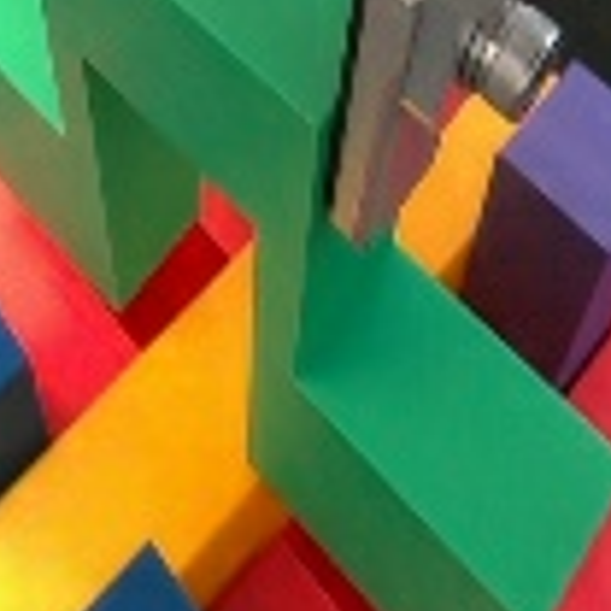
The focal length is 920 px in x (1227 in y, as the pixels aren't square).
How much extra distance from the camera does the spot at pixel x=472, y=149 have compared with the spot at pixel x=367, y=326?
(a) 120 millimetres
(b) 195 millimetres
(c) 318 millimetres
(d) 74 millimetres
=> (d)
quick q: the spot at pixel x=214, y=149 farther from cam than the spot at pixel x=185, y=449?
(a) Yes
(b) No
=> (b)
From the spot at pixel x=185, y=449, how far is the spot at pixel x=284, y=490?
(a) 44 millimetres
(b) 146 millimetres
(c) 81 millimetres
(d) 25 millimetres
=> (d)
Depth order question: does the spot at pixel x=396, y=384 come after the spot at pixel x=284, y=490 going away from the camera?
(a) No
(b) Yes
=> (a)
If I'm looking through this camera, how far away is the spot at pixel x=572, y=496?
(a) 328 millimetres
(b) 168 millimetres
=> (b)
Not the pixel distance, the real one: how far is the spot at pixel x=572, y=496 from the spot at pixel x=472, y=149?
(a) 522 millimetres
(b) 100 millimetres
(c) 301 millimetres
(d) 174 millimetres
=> (b)
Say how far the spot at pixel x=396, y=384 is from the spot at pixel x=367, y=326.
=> 10 millimetres
